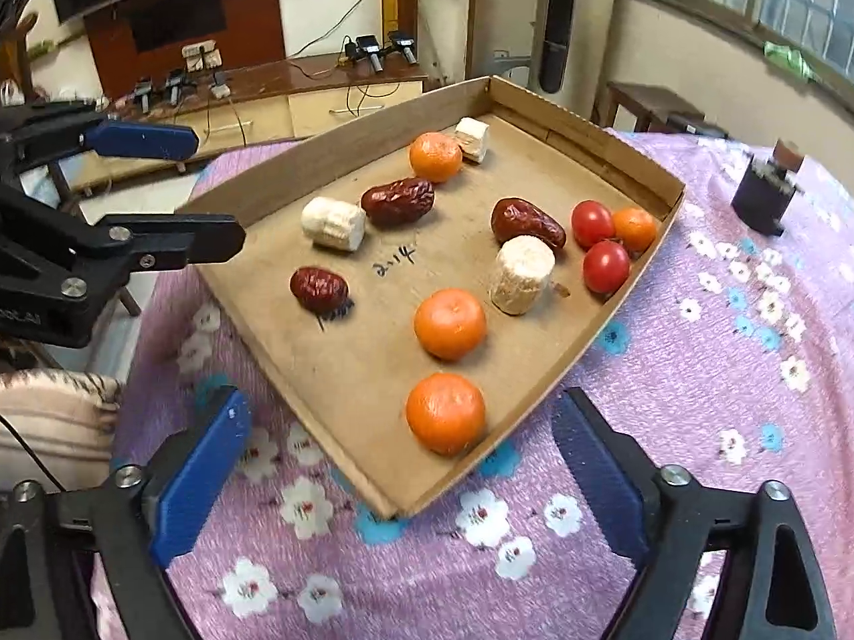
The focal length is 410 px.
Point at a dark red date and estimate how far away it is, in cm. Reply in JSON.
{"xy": [322, 291], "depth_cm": 20.4}
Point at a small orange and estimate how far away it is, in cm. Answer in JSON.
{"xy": [445, 406], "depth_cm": 16.0}
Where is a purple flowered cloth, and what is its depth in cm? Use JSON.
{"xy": [438, 605], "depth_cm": 12.4}
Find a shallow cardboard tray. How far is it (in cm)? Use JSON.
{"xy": [348, 372], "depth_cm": 19.4}
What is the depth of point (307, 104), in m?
1.605
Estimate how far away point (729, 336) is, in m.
0.208
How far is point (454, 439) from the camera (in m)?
0.156
